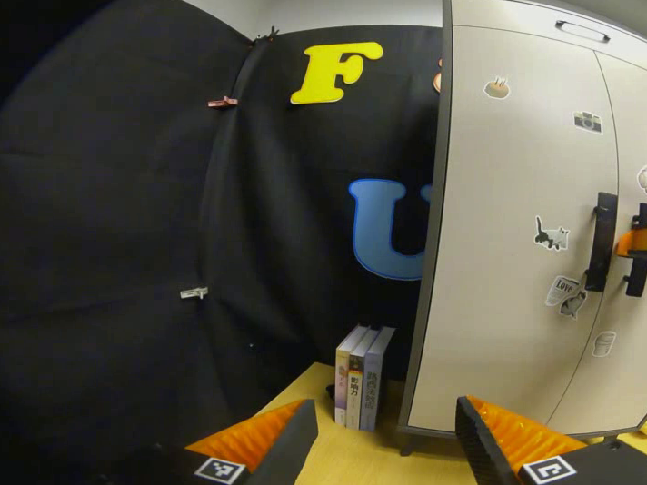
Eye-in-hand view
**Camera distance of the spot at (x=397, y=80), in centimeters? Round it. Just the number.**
76

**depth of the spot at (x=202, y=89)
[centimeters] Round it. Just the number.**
76

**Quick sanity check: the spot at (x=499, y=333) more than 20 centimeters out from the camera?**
Yes.

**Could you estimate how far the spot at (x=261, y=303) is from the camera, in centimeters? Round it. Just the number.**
92

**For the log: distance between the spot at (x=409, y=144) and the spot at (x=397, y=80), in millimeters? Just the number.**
269

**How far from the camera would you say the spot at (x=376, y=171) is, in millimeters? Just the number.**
795

